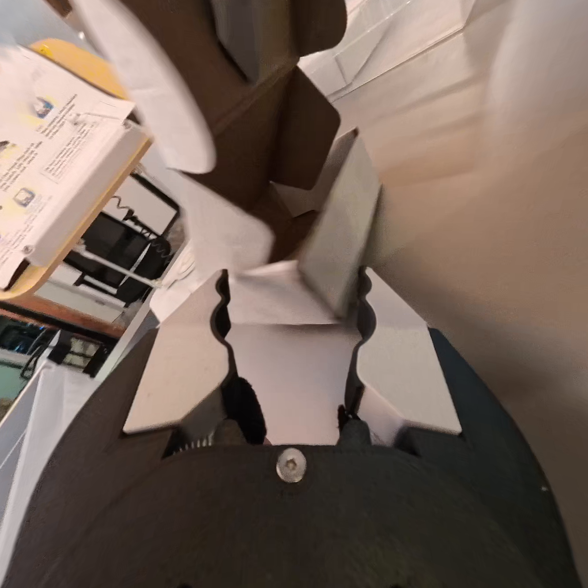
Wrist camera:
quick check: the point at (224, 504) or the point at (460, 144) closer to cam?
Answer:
point at (224, 504)
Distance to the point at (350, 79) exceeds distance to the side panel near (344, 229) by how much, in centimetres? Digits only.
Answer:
18.9
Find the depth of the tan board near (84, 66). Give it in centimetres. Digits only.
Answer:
34.7
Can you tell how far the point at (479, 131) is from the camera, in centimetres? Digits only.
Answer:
18.7
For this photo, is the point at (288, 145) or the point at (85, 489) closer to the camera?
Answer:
point at (85, 489)
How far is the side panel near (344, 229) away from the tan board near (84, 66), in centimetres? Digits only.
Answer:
46.6
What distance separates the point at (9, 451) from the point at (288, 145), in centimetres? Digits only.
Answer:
47.5
